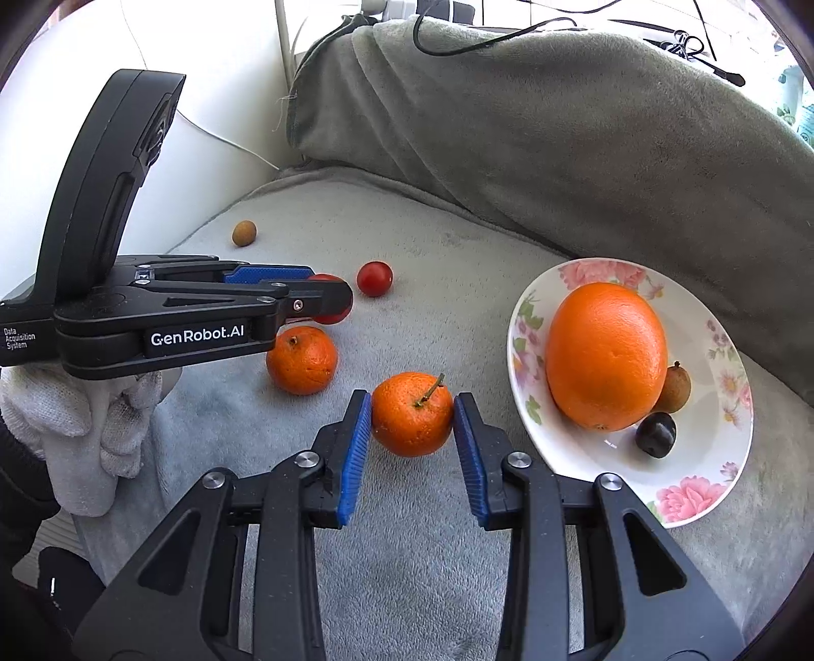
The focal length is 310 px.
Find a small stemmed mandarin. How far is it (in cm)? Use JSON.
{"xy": [412, 413], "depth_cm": 11.4}
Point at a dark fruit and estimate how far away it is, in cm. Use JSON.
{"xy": [657, 433], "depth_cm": 11.4}
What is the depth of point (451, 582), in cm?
9.9
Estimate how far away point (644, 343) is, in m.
0.104
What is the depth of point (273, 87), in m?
0.314
